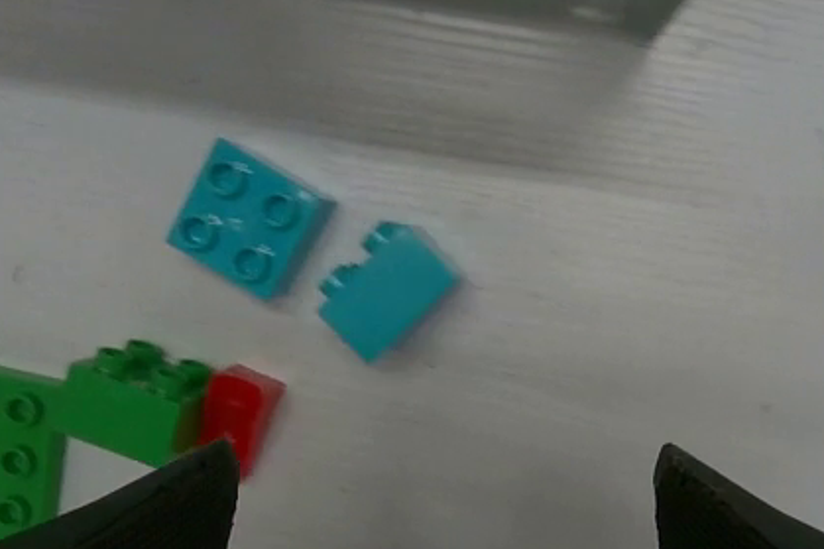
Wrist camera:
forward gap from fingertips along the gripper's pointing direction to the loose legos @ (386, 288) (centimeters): 6
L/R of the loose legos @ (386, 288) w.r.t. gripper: left
